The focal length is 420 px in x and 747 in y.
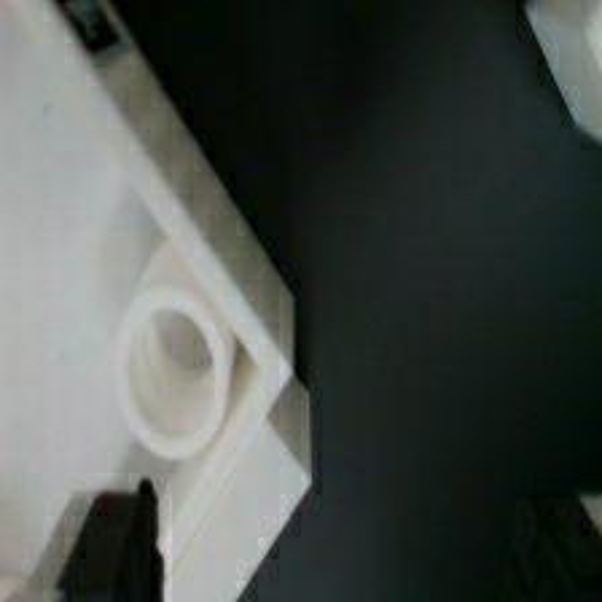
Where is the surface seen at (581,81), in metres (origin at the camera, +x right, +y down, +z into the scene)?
(0.081, -0.035, 0.125)

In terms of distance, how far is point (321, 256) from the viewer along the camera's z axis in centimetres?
15.1

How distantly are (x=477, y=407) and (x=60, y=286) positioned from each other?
15.7 centimetres

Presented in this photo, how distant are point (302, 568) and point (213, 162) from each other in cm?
10.6

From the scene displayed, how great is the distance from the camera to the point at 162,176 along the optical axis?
0.113 meters

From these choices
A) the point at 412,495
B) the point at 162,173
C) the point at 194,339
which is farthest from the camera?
the point at 412,495

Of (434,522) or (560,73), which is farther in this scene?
(434,522)

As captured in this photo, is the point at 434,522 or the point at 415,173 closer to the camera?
the point at 415,173

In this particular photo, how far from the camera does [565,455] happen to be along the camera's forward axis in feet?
0.570

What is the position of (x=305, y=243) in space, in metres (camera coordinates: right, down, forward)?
(0.000, -0.011, 0.150)

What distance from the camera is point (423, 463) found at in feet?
0.568

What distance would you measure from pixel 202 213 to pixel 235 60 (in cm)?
3.1

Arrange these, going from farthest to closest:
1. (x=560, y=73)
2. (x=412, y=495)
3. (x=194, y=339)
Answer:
(x=412, y=495)
(x=194, y=339)
(x=560, y=73)

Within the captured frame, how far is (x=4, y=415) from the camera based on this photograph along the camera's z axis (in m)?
0.162

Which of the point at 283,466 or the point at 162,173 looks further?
the point at 283,466

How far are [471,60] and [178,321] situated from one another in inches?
4.38

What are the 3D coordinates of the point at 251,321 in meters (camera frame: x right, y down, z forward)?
(-0.016, 0.004, 0.123)

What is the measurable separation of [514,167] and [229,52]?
9.8 cm

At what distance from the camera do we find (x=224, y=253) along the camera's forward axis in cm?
12.4

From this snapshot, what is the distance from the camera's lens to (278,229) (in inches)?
5.86

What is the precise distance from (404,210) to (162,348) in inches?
3.61

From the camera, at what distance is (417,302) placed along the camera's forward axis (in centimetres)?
15.6

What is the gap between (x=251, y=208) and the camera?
14.7cm
